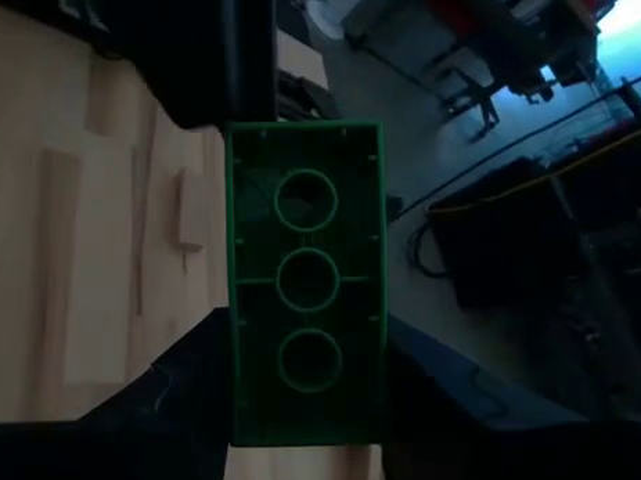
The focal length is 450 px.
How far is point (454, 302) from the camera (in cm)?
223.0
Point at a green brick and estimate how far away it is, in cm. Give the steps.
Position in the image: (305, 166)
Edges: (306, 123), (306, 444)
Size in pixels = 444 - 123 = 321 px
Actual size ≈ 6.6 cm
Depth = focal length · actual size / size in pixels = 450 · 6.6 / 321 = 9.3 cm
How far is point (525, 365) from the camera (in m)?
2.41
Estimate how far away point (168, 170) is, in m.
0.41
